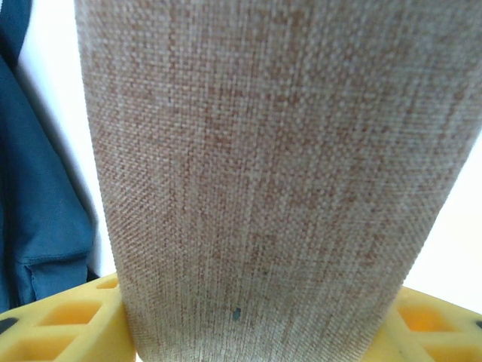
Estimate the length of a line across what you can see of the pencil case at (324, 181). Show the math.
Physical size ≈ 6.3 cm
Edges: (99, 181), (454, 181)
Apparent size = 454 − 99 = 355 px
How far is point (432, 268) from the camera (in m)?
0.140
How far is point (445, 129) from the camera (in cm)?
4.3
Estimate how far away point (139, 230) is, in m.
0.058
